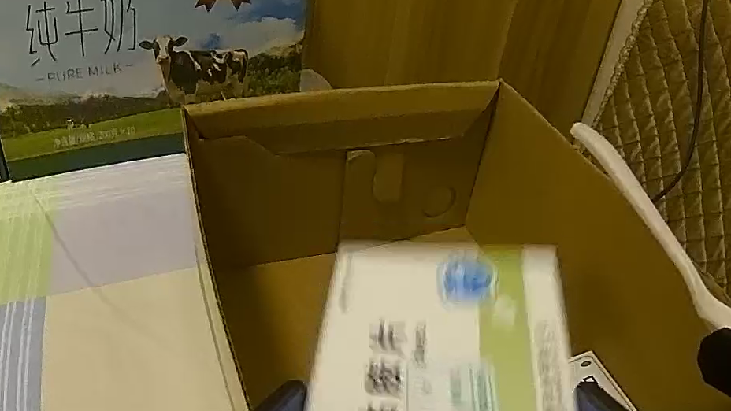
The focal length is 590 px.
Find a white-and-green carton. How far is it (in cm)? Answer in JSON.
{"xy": [449, 375], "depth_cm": 14.1}
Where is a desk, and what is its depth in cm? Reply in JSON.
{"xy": [15, 298], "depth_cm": 31.5}
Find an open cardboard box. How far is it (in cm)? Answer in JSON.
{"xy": [369, 186], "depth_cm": 38.0}
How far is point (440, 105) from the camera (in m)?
0.363
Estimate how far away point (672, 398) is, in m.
0.289
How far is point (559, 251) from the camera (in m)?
0.359
